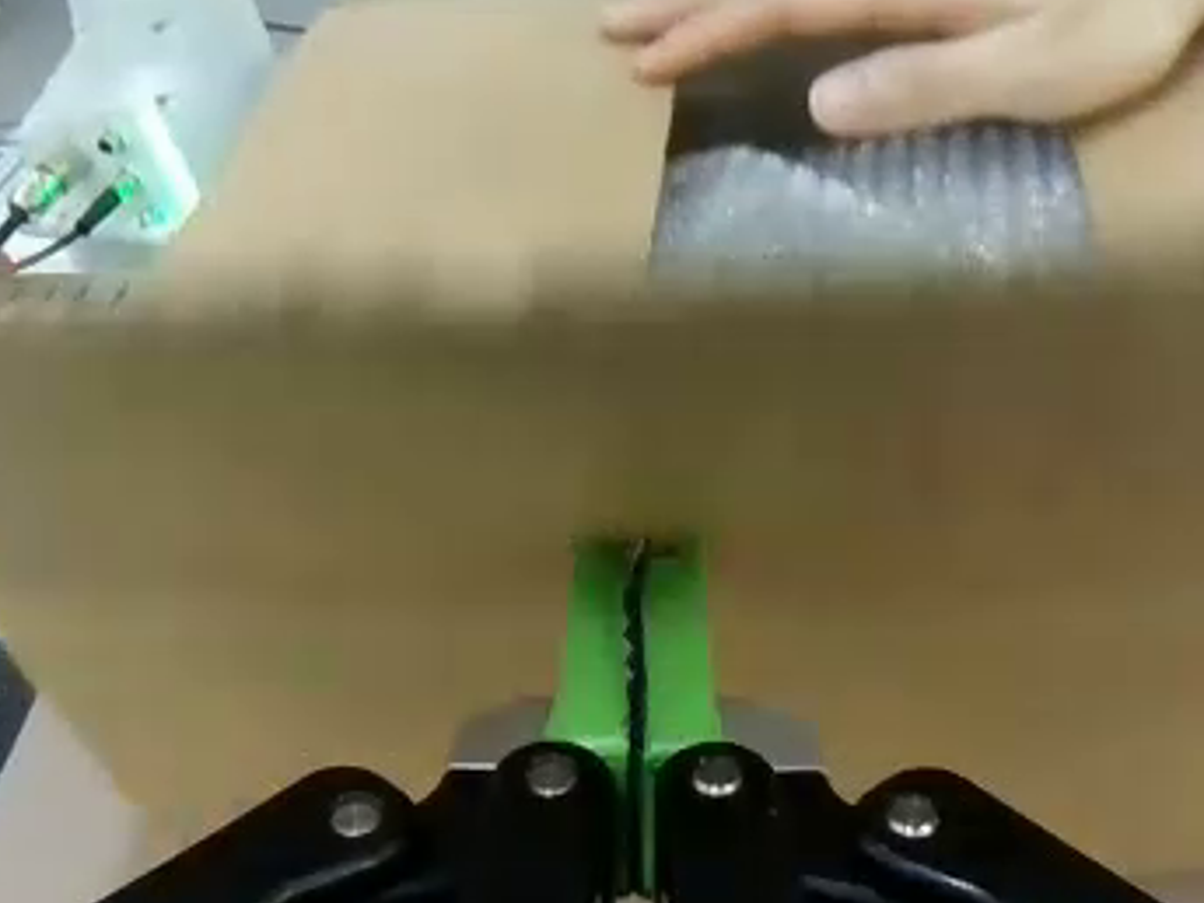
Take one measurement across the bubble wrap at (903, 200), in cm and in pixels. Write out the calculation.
Physical size ≈ 9.4 cm
Endpoints: (662, 206), (1082, 197)
Apparent size = √((1082 - 662)² + (206 - 197)²) = 420 px
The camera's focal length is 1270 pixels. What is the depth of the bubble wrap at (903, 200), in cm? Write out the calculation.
Distance = focal length × physical size / apparent size = 1270 × 9.4 / 420 = 28.4 cm
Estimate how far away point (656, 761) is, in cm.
11.0
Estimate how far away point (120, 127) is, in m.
0.73
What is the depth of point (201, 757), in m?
0.25
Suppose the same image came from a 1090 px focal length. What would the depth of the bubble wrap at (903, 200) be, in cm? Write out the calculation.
Distance = focal length × physical size / apparent size = 1090 × 9.4 / 420 = 24.4 cm
